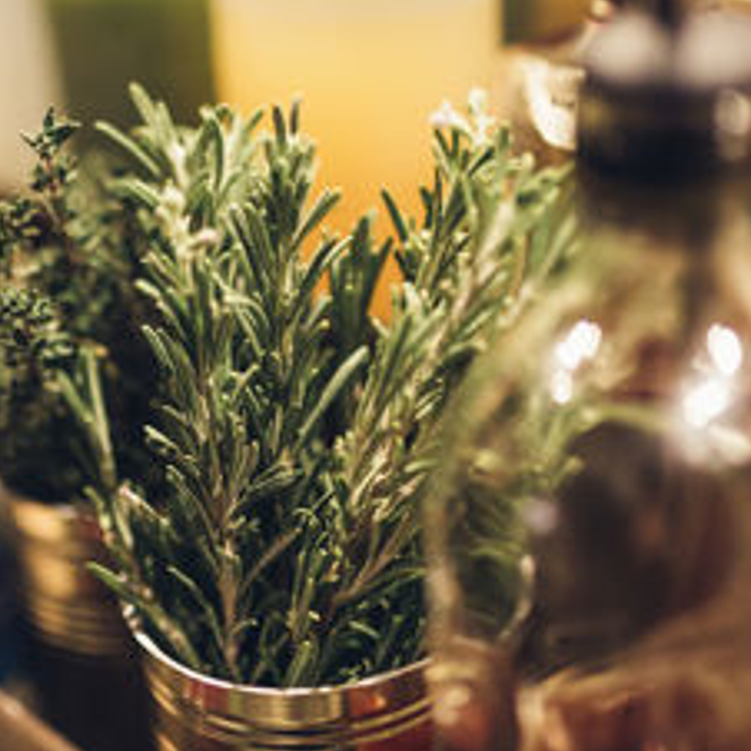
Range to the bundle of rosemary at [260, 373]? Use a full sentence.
Measured from the camera, the bundle of rosemary at [260, 373] is 0.512 meters away.
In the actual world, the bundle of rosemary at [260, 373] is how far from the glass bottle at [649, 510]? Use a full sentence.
A string stretched from the bundle of rosemary at [260, 373] to the glass bottle at [649, 510] would measure 0.096 meters.
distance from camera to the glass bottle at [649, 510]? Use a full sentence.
In this image, the depth of the glass bottle at [649, 510] is roughly 0.458 meters.
